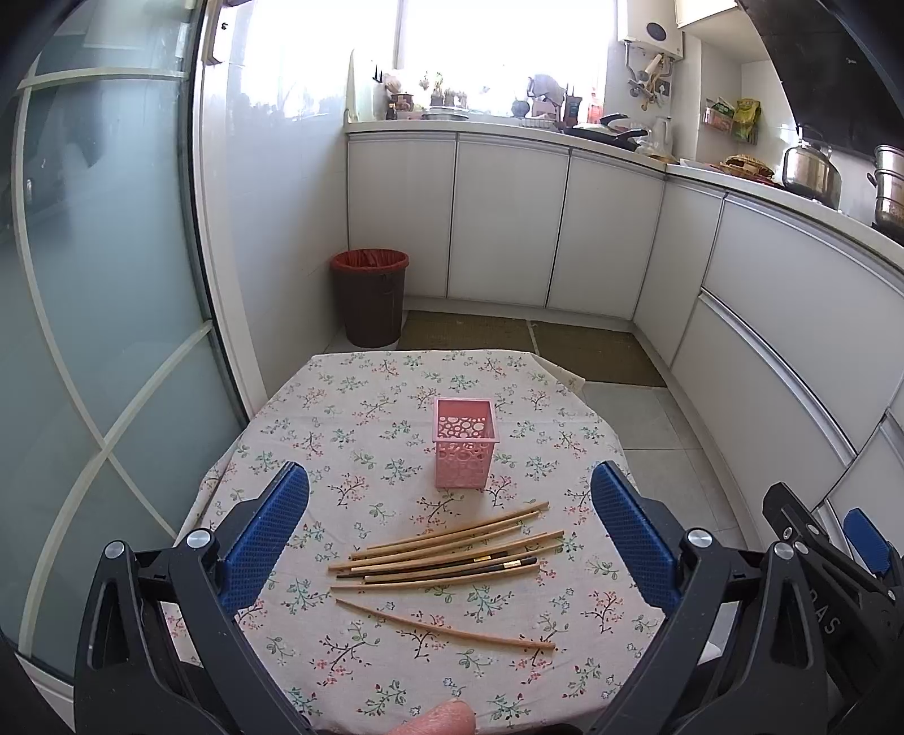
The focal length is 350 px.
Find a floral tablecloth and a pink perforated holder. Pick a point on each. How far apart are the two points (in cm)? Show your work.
Floral tablecloth: at (351, 407), depth ≈ 57.0 cm
Pink perforated holder: at (464, 441), depth ≈ 39.2 cm
Gap across the image ≈ 18.5 cm
Depth gap = 57.0 − 39.2 = 17.8 cm
Straight-line distance = √(gap across the image² + depth gap²) = √(18.5² + 17.8²) = 25.7 cm
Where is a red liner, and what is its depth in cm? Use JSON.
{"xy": [371, 258], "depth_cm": 122.7}
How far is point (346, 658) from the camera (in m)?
0.250
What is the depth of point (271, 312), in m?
0.788
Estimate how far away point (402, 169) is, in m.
1.094
